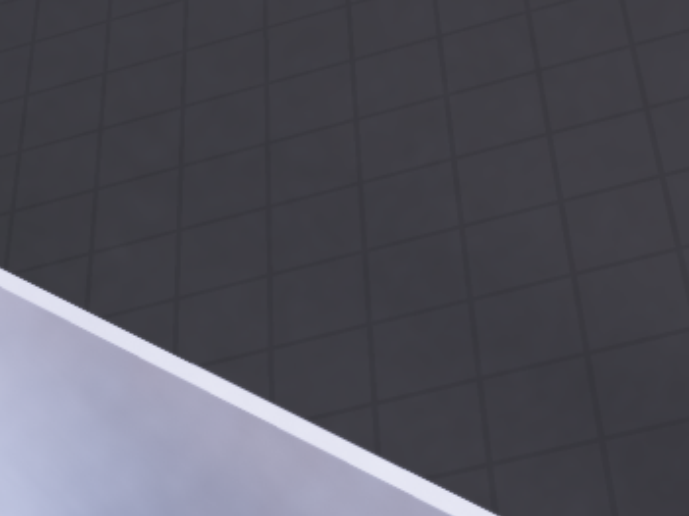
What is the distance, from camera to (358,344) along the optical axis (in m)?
0.741

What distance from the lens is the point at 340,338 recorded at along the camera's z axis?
29.35 inches

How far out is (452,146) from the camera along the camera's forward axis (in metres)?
0.799

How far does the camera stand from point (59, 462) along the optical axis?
56.6cm
